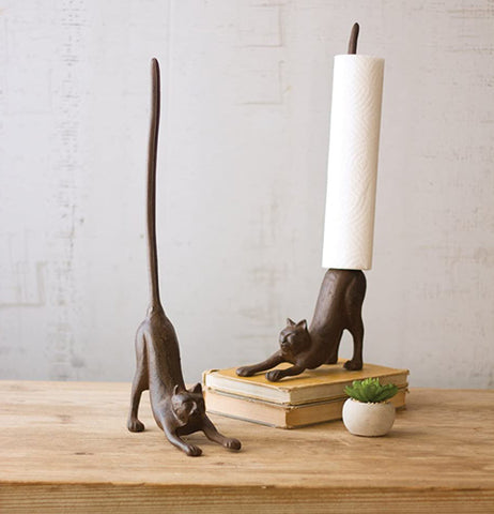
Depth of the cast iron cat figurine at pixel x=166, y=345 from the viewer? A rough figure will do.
The cast iron cat figurine at pixel x=166, y=345 sits 1.5 meters from the camera.
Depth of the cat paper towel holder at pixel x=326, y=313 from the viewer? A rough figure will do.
The cat paper towel holder at pixel x=326, y=313 sits 1.6 meters from the camera.
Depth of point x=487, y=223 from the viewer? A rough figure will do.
Point x=487, y=223 sits 2.0 meters from the camera.
